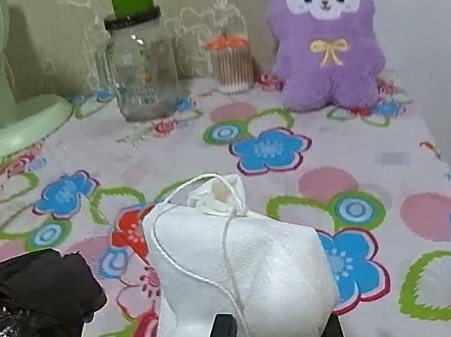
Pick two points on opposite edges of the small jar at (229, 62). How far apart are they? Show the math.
True size: about 5.8 cm
Opposite edges: (210, 68), (251, 57)
Size in pixels = sqrt((251 - 210)^2 + (68 - 57)^2) = 42 px
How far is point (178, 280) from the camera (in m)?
0.13
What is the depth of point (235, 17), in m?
0.57
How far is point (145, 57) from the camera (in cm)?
46.6
